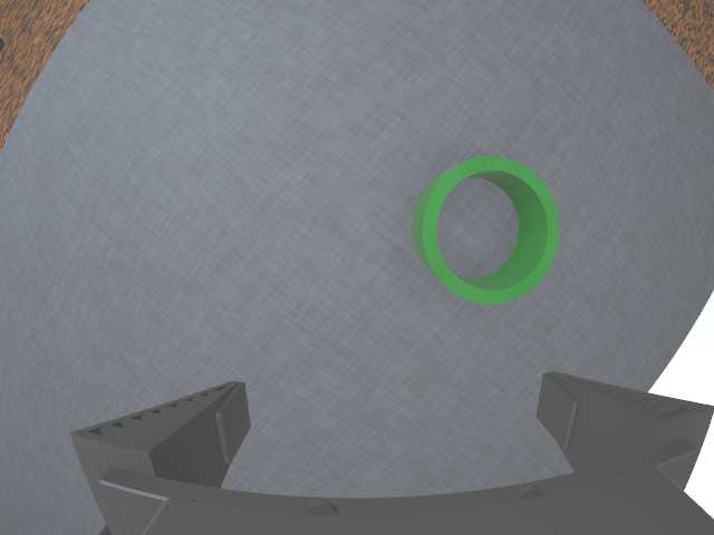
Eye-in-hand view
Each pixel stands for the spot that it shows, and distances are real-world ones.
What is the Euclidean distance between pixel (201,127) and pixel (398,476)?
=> 34.2 cm
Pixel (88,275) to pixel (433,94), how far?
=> 33.3 cm
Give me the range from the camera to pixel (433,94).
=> 25.2 cm
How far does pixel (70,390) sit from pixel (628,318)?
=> 56.0 cm
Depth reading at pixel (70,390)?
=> 29.4 cm
